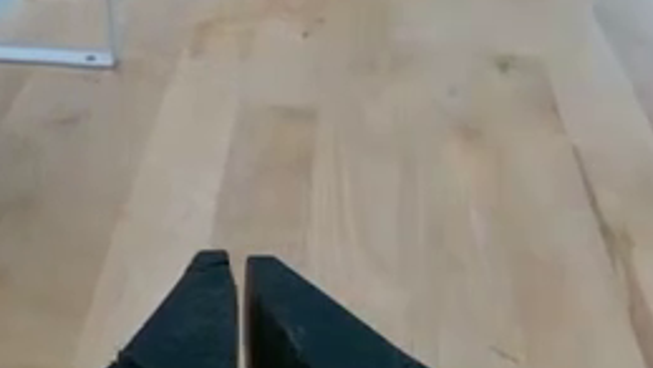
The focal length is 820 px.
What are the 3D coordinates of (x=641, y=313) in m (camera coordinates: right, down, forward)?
(0.132, 0.055, 0.390)

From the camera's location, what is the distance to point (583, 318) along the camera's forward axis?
0.386 m

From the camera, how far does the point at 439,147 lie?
481 mm

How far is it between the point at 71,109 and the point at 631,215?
31.4 cm

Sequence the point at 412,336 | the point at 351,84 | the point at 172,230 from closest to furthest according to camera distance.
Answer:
1. the point at 412,336
2. the point at 172,230
3. the point at 351,84

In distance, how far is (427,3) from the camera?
2.045 ft

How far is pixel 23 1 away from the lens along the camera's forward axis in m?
0.602

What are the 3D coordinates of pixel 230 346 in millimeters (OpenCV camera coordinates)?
(-9, 15, 78)

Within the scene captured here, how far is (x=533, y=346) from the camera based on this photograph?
370mm

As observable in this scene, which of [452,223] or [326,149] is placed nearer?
[452,223]

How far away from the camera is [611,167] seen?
476mm

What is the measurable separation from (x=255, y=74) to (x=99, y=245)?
184 mm

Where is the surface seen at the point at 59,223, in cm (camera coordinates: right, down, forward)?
(-13.8, 2.1, 40.6)

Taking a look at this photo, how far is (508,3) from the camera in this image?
62.8 centimetres

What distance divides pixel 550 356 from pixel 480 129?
0.166m

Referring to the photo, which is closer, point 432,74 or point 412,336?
point 412,336

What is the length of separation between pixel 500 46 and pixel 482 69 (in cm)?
3.5

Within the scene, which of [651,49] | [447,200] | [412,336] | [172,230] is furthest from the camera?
[651,49]

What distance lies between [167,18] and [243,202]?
215mm

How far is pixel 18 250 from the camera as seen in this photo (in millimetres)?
387

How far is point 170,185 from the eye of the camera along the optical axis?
1.435 feet

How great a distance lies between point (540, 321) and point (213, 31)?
0.307 meters

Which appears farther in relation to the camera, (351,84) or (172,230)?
(351,84)
